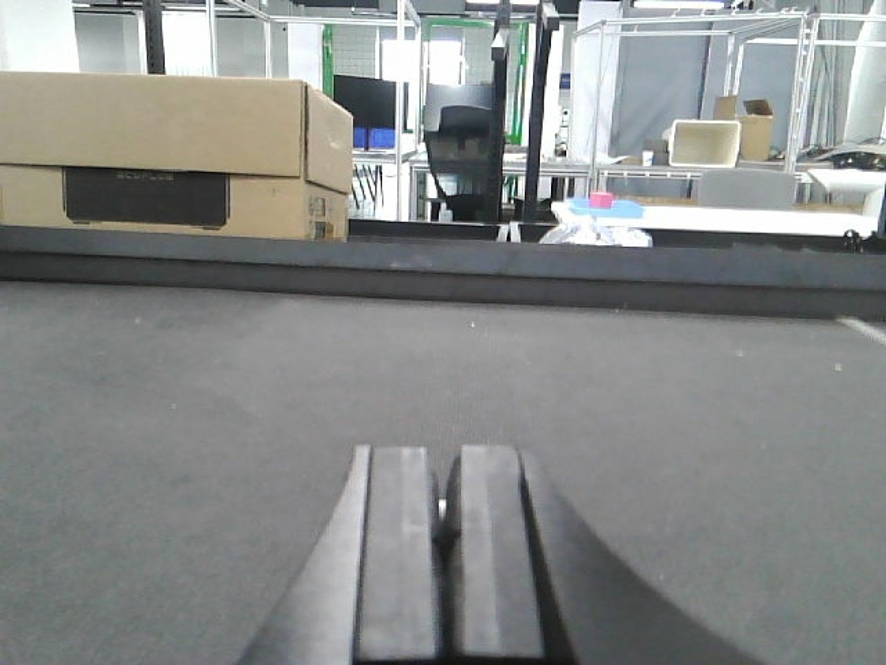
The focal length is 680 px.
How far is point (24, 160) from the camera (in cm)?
95.9
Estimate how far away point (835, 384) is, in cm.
65.6
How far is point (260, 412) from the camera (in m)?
0.565
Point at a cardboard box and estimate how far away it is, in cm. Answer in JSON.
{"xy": [198, 155], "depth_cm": 93.9}
